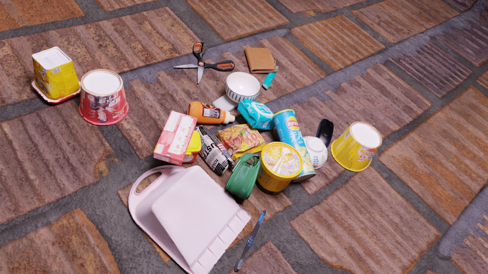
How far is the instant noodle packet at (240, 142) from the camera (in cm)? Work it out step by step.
Opposite edges: (224, 146), (259, 133)
Physical span across the view ≈ 11.4 cm
Span in the image = √((259 - 224)² + (146 - 133)²) = 37 px
Focal length ≈ 350 px
Distance = focal length × physical span / span in the image = 350 × 11.4 / 37 = 107.8 cm
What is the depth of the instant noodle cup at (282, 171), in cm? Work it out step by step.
Opposite edges: (277, 141), (277, 193)
Physical span across the view ≈ 14.5 cm
Span in the image = 193 - 141 = 52 px
Distance = focal length × physical span / span in the image = 350 × 14.5 / 52 = 97.6 cm
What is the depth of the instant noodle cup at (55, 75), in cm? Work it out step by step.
Opposite edges: (55, 46), (55, 103)
Physical span across the view ≈ 16.1 cm
Span in the image = 103 - 46 = 57 px
Distance = focal length × physical span / span in the image = 350 × 16.1 / 57 = 98.9 cm
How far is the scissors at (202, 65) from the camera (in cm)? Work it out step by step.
Opposite edges: (194, 44), (232, 70)
Physical span across the view ≈ 16.8 cm
Span in the image = √((232 - 194)² + (70 - 44)²) = 46 px
Distance = focal length × physical span / span in the image = 350 × 16.8 / 46 = 127.8 cm
